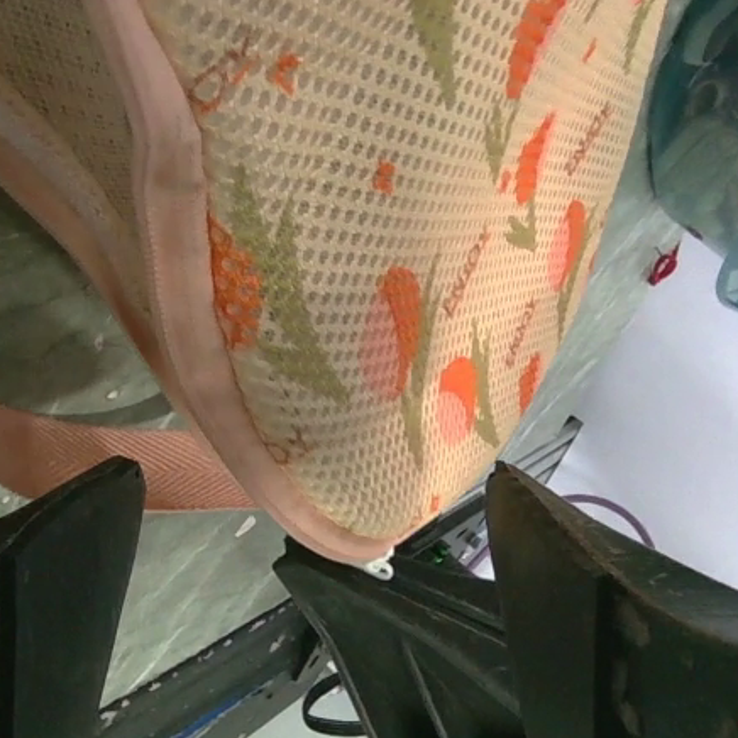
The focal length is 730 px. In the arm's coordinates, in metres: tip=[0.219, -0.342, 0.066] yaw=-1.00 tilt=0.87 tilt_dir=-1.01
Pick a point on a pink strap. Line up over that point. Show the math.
Pink strap: at (31, 451)
Going straight down, the gripper lands at: (311, 472)
Gap right in the picture ≈ -0.034 m
Gap up in the picture ≈ -0.002 m
Picture right, in the arm's axes = (cos(yaw), sin(yaw)) = (cos(-1.00), sin(-1.00)) = (0.540, -0.841)
Picture up, in the arm's axes = (-sin(yaw), cos(yaw)) = (0.841, 0.540)
Move = gap right · picture right + gap up · picture up = -0.034 · (0.540, -0.841) + (-0.002) · (0.841, 0.540) = (-0.020, 0.028) m
New position = tip + move = (0.219, -0.342) + (-0.020, 0.028) = (0.199, -0.314) m
Distance to move = √((-0.020)² + 0.028²) = 0.034 m
Already lined up (within 0.02 m)? 0.034 ≥ 0.02, so no
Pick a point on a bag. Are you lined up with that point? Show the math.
Bag: at (310, 154)
Going straight down, the gripper lands at: (311, 472)
Gap right in the picture ≈ 0.008 m
Gap up in the picture ≈ 0.068 m
Picture right, in the arm's axes = (cos(yaw), sin(yaw)) = (cos(-1.00), sin(-1.00)) = (0.540, -0.841)
Picture up, in the arm's axes = (-sin(yaw), cos(yaw)) = (0.841, 0.540)
Move = gap right · picture right + gap up · picture up = 0.008 · (0.540, -0.841) + 0.068 · (0.841, 0.540) = (0.062, 0.030) m
New position = tip + move = (0.219, -0.342) + (0.062, 0.030) = (0.281, -0.312) m
Distance to move = √(0.062² + 0.030²) = 0.069 m
Lined up (within 0.02 m)? 0.069 ≥ 0.02, so no
